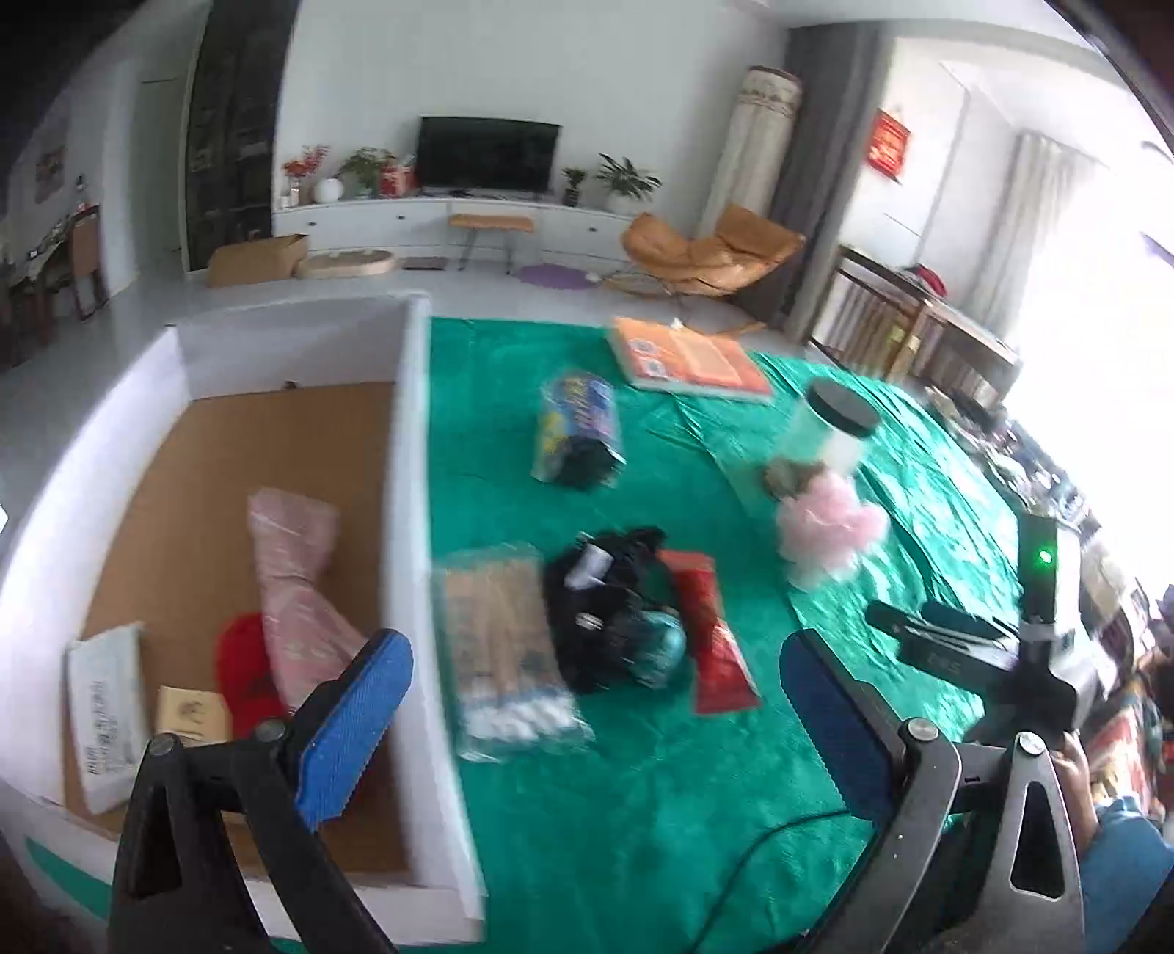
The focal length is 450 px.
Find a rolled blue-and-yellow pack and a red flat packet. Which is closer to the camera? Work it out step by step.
Rolled blue-and-yellow pack: pixel (577, 434), depth: about 34.4 cm
Red flat packet: pixel (715, 643), depth: about 26.3 cm
Comparison: 26.3 < 34.4
Closer to the camera: red flat packet
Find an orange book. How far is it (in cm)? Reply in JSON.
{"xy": [690, 360], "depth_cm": 56.0}
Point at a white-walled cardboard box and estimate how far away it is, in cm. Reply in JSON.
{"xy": [408, 470], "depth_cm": 21.3}
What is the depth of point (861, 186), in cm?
172.8
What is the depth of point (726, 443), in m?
0.475
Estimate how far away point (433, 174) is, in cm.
207.2
